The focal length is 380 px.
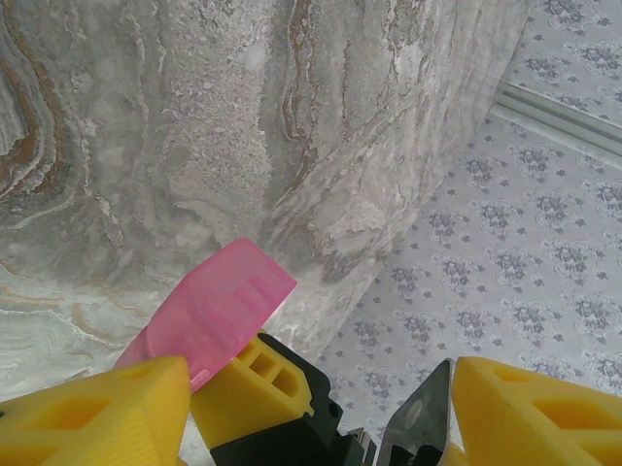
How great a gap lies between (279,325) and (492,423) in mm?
319

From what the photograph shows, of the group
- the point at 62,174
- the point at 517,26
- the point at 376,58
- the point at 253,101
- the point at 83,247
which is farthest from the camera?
the point at 517,26

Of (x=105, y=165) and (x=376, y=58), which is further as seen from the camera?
(x=376, y=58)

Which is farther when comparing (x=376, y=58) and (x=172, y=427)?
(x=376, y=58)

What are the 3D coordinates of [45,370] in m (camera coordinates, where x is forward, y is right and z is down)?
(0.169, -0.121, 0.061)

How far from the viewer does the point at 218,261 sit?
11.0cm

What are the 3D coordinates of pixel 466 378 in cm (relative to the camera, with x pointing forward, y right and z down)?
(8.9, 3.5, 3.4)

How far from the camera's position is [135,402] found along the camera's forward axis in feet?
0.22

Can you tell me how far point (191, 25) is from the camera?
0.440 feet

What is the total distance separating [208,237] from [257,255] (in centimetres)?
10.4

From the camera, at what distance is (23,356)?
15.6 centimetres

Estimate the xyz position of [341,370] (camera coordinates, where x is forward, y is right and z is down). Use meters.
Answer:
(0.645, 0.044, 0.232)

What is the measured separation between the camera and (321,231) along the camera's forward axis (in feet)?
1.09

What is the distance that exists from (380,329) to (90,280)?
21.34 inches

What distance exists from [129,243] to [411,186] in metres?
0.38

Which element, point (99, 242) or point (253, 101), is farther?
point (253, 101)

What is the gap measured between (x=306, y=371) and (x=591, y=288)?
0.59 meters

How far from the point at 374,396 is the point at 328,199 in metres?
0.44

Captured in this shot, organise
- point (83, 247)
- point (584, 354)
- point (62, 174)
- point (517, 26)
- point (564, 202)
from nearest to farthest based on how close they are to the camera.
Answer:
1. point (62, 174)
2. point (83, 247)
3. point (517, 26)
4. point (584, 354)
5. point (564, 202)

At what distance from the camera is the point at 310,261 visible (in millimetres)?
353

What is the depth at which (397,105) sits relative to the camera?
12.36 inches

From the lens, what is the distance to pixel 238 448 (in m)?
0.16

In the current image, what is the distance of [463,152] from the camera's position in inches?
25.56
